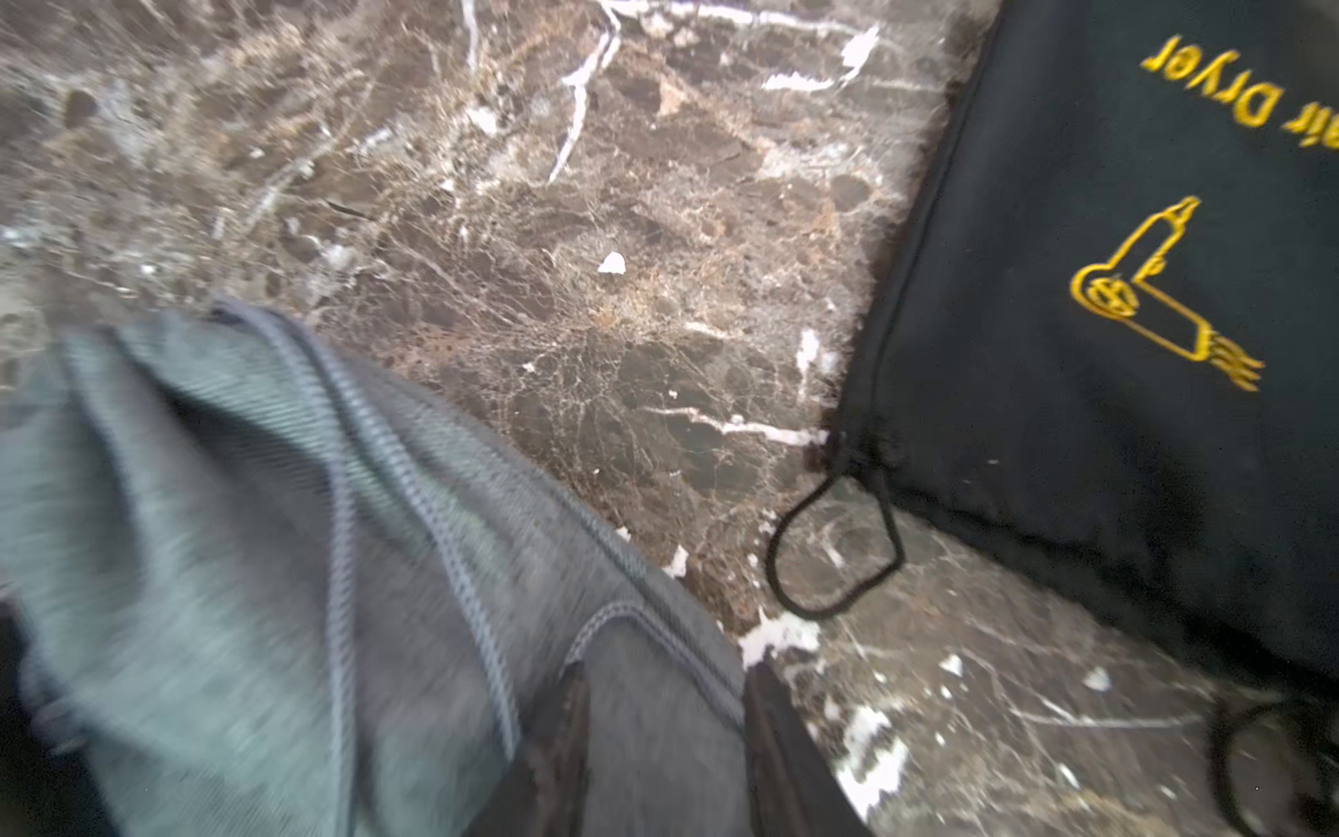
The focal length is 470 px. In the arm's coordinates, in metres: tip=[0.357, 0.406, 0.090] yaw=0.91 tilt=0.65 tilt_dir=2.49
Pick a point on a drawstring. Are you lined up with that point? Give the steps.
Drawstring: pixel (839, 469)
Going straight down, the gripper lands at: (667, 611)
Offset right in the picture ≈ 0.062 m
Offset up in the picture ≈ 0.048 m
Picture right, in the arm's axes = (cos(yaw), sin(yaw)) = (cos(0.91), sin(0.91)) = (0.614, 0.790)
Picture up, in the arm's axes = (-sin(yaw), cos(yaw)) = (-0.790, 0.614)
Move = offset right · picture right + offset up · picture up = 0.062 · (0.614, 0.790) + 0.048 · (-0.790, 0.614) = (0.000, 0.078) m
Goal = tip + move = (0.357, 0.406) + (0.000, 0.078) = (0.357, 0.484) m
Length of the move = √(0.000² + 0.078²) = 0.078 m
Lined up (within 0.02 m)? 0.078 ≥ 0.02, so no
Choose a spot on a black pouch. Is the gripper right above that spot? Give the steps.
Black pouch: pixel (1090, 396)
Going straight down, the gripper lands at: (667, 611)
Offset right in the picture ≈ 0.156 m
Offset up in the picture ≈ 0.075 m
Picture right, in the arm's axes = (cos(yaw), sin(yaw)) = (cos(0.91), sin(0.91)) = (0.614, 0.790)
Picture up, in the arm's axes = (-sin(yaw), cos(yaw)) = (-0.790, 0.614)
Move = offset right · picture right + offset up · picture up = 0.156 · (0.614, 0.790) + 0.075 · (-0.790, 0.614) = (0.037, 0.169) m
Goal = tip + move = (0.357, 0.406) + (0.037, 0.169) = (0.394, 0.575) m
Length of the move = √(0.037² + 0.169²) = 0.173 m
Lined up (within 0.02 m)? 0.173 ≥ 0.02, so no
